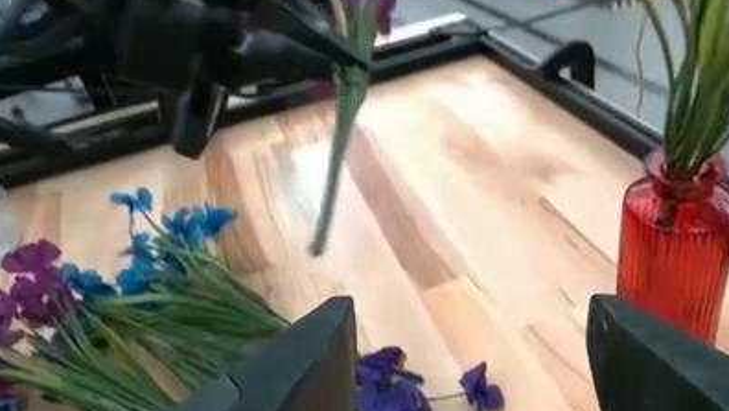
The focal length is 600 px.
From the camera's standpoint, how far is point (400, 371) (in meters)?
0.316

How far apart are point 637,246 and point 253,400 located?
0.813 ft

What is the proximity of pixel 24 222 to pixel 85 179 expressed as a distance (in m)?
0.079

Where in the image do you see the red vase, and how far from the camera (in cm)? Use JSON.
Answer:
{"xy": [676, 238], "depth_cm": 25.2}

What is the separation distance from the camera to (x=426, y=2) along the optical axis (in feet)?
13.971

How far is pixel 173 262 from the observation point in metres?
0.450

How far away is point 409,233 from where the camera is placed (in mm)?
472

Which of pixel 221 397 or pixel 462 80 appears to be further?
pixel 462 80

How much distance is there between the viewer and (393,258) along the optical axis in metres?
0.449

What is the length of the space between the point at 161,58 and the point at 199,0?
3.7 cm

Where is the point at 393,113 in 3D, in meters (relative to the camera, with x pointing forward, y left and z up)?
(0.666, -0.033, 0.102)

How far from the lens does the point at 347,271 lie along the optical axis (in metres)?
0.448

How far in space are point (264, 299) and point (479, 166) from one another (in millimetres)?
227

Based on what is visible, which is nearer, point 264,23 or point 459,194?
point 264,23

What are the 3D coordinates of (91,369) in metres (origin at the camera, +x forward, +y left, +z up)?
(0.373, 0.165, -0.100)

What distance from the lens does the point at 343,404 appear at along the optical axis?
3.64 inches

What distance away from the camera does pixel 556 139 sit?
55.0 cm

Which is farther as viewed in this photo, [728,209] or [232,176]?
[232,176]
